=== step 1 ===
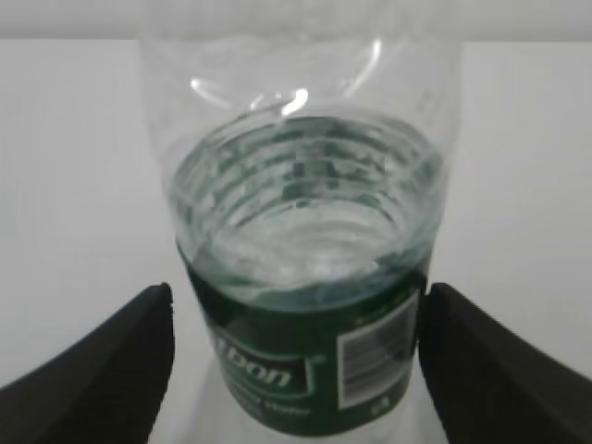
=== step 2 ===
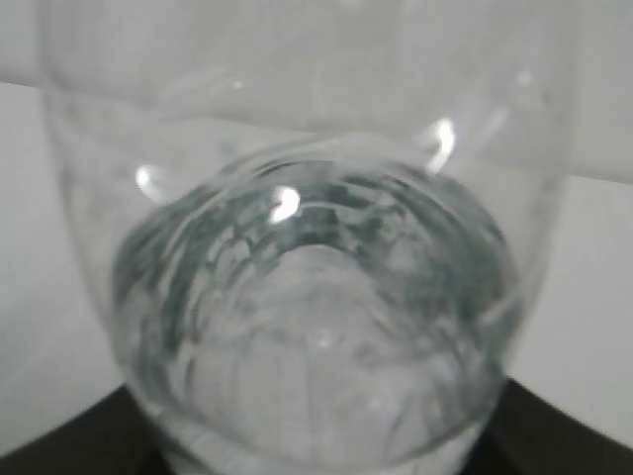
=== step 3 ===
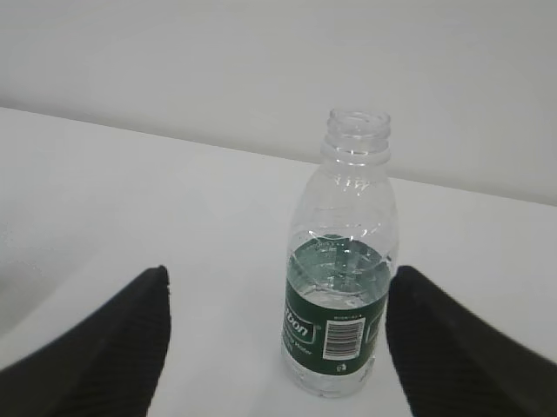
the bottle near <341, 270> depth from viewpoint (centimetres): 21.3
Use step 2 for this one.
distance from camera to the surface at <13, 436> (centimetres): 24.1
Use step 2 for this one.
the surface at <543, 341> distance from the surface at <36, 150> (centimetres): 47.9
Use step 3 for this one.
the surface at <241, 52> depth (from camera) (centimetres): 48.8
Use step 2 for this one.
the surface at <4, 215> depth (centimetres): 39.7
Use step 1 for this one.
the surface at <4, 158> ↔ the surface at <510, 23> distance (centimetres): 36.4
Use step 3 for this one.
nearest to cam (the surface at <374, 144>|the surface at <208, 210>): surface at <374, 144>
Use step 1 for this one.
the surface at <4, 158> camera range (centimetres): 27.6
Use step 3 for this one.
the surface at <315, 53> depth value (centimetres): 46.3
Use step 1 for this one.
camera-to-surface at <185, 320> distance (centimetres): 18.1
